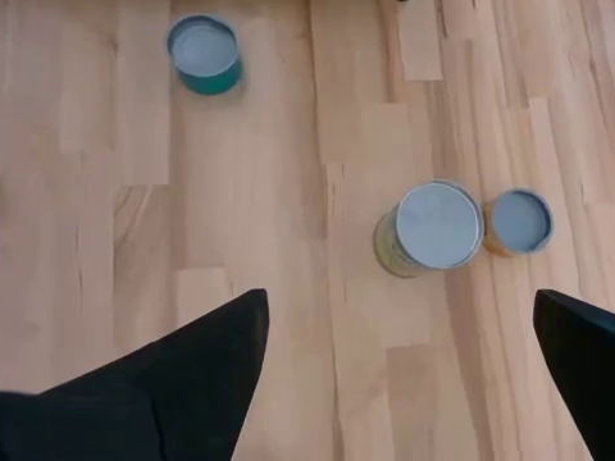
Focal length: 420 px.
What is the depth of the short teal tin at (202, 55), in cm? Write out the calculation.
Actual size ≈ 6.0 cm
Endpoints: (173, 65), (237, 44)
Size in pixels = √((237 - 173)² + (65 - 44)²) = 67 px
Depth = focal length × actual size / size in pixels = 420 × 6.0 / 67 = 37.6 cm
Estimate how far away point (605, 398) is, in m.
0.080
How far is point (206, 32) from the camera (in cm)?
38.1
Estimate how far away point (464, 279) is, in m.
0.410
